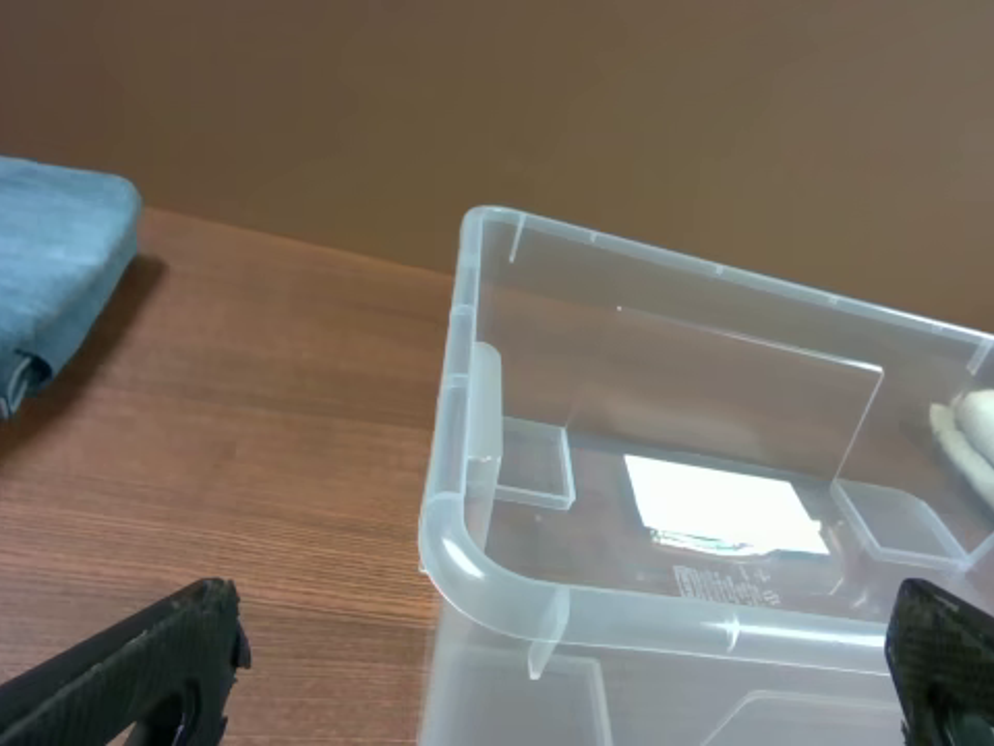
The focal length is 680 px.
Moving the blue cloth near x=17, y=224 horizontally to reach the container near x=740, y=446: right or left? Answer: right
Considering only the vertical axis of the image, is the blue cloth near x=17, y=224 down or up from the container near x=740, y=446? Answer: up
